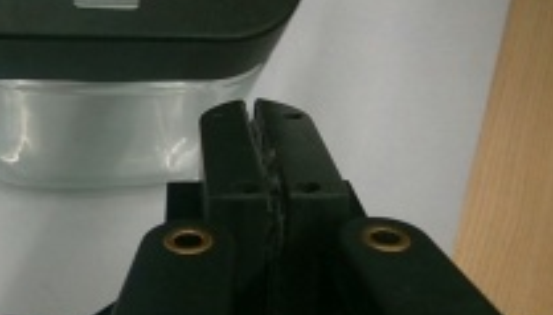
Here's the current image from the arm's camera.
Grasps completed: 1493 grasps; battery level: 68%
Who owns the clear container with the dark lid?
The photo does not show who owns the container, so I cannot tell.
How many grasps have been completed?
A total of 1493 grasps have been completed.
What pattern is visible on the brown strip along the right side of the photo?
The brown strip has a wood-grain pattern.
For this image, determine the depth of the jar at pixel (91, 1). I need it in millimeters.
~94 millimetres
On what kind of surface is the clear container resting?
A plain, light grey surface.
